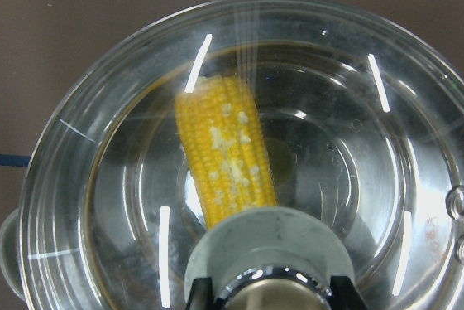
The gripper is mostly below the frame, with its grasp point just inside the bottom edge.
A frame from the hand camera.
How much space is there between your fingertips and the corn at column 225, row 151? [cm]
9.7

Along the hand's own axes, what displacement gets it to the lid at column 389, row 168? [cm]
8.6 right / 4.3 up / 9.9 forward

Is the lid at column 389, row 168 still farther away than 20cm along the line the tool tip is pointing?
no

